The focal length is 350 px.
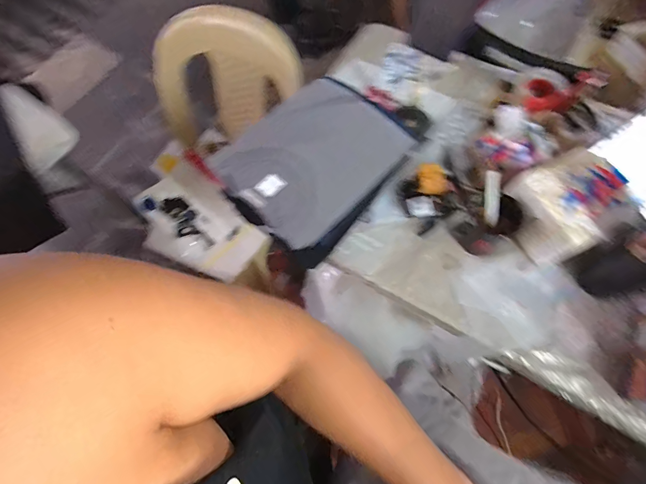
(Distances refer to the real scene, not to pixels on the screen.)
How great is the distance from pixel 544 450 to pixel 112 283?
1.539m

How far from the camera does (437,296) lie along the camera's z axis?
637 mm

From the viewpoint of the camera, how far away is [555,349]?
1.984 feet

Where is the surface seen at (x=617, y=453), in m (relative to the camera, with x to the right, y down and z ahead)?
(0.912, 0.654, 1.074)

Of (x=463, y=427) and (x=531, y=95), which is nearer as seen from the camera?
(x=463, y=427)

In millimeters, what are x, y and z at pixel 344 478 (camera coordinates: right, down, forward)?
(27, 294, 432)

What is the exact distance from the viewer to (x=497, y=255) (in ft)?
2.156

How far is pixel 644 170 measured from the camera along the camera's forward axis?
0.563 m

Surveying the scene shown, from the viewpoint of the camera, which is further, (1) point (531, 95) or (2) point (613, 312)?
(1) point (531, 95)

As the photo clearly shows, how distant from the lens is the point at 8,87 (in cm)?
85.6

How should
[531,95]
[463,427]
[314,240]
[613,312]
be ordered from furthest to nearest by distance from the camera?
[531,95] → [613,312] → [314,240] → [463,427]

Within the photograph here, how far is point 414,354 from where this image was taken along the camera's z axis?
0.904 metres

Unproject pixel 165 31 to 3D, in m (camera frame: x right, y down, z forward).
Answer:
(-0.426, -0.570, 0.941)

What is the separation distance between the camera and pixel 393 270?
0.655 meters

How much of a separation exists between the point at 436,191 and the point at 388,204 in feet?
0.321

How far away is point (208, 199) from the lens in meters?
1.111

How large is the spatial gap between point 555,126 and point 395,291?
0.496 metres

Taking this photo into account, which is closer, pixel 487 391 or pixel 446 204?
pixel 446 204

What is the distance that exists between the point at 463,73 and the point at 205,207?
0.814 metres

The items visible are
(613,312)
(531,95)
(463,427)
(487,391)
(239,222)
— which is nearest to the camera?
(463,427)

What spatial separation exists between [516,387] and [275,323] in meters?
1.530

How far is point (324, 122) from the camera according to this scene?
590mm

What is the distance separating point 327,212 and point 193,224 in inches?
27.17
